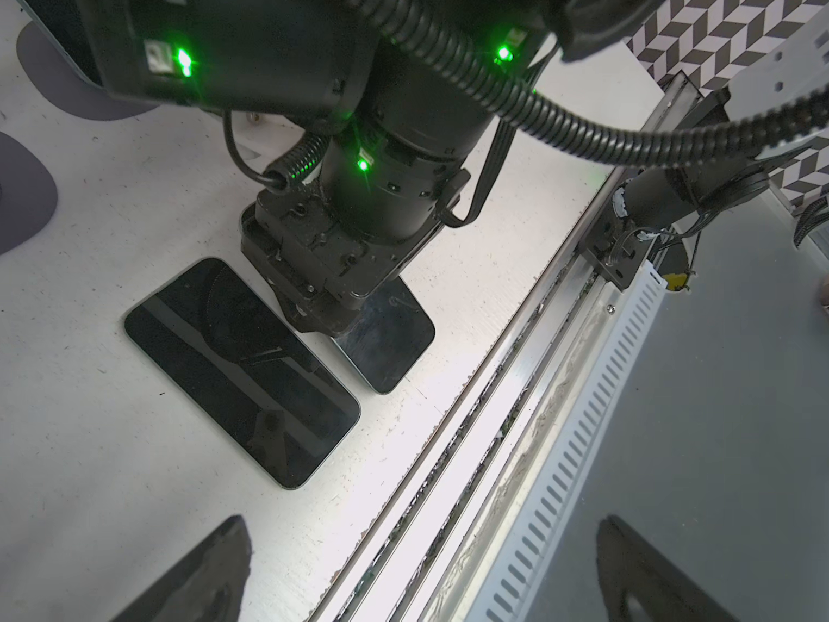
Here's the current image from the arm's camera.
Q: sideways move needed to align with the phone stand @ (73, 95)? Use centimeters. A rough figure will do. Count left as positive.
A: 23
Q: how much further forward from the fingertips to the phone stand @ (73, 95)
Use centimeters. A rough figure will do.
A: 23
